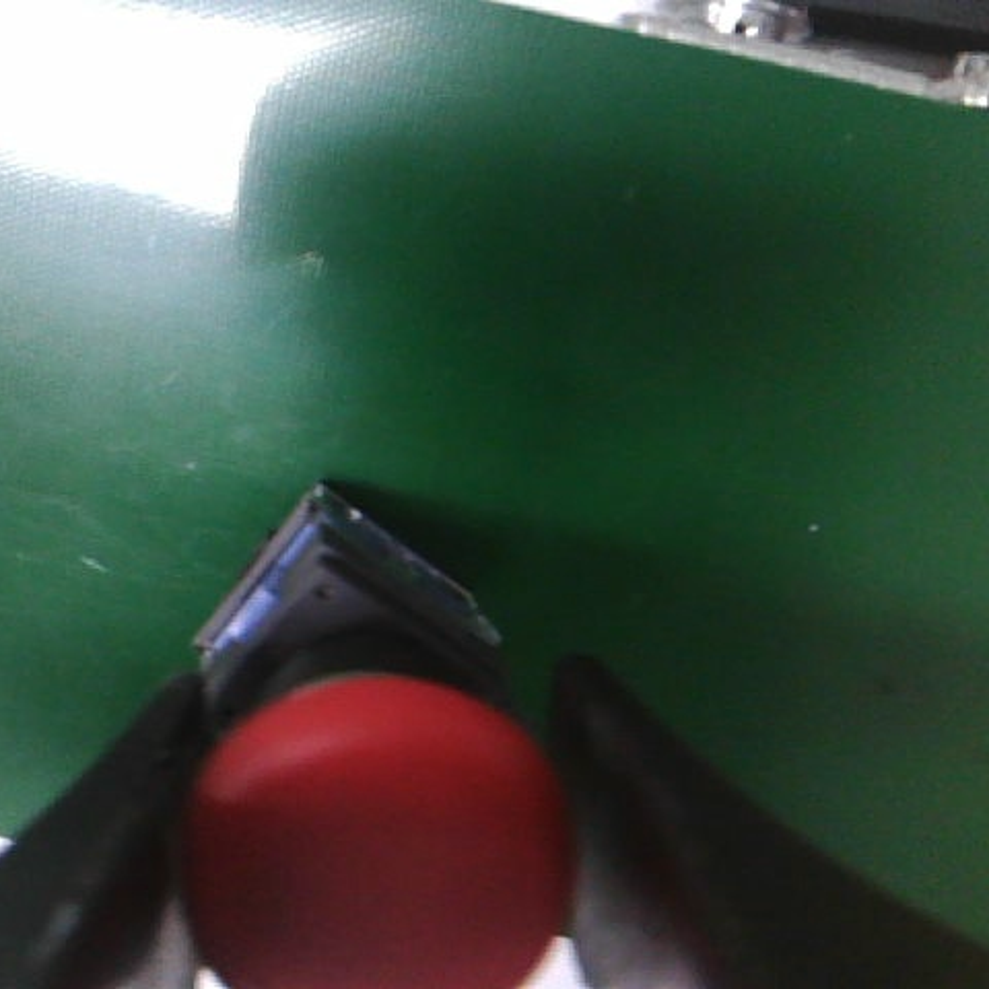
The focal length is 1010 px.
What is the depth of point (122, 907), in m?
0.074
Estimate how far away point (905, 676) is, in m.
0.172
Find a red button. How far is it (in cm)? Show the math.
Position in the image: (382, 829)
Edge pixels: (186, 832), (571, 832)
Span in the image = 571 - 186 = 385 px
True span: about 3.3 cm
Depth = focal length * true span / span in the image = 1010 * 3.3 / 385 = 8.7 cm
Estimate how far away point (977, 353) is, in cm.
15.9
